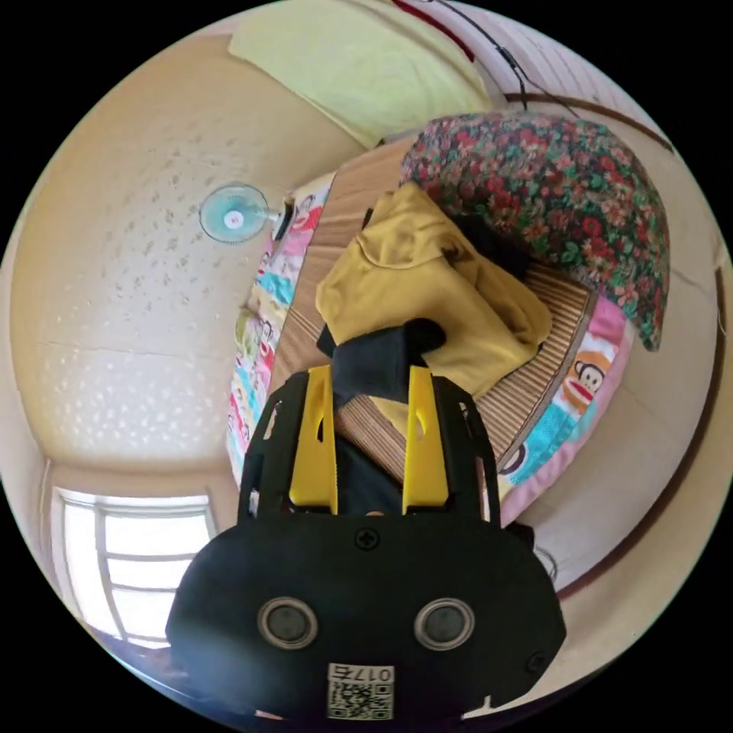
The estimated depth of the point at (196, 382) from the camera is 114.2 cm.
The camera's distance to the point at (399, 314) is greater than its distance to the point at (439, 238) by 4.5 cm.
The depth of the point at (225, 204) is 59.9 cm.
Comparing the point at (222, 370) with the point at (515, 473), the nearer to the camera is the point at (515, 473).
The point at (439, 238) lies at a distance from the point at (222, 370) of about 145.7 cm.
